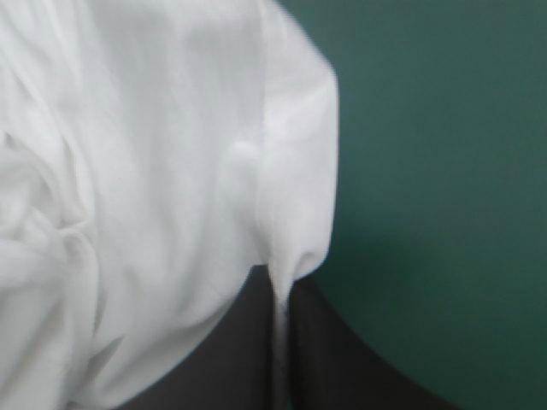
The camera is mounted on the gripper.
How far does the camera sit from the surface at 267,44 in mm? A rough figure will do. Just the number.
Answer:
150
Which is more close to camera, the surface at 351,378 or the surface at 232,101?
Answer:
surface at 351,378
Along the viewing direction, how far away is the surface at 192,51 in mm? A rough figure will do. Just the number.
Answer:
146
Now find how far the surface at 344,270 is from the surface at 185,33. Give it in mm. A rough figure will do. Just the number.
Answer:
104
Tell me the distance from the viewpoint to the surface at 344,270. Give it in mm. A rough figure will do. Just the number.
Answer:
164
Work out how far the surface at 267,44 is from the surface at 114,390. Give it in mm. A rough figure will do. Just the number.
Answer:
132
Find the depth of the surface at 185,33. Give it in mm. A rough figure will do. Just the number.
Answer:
145
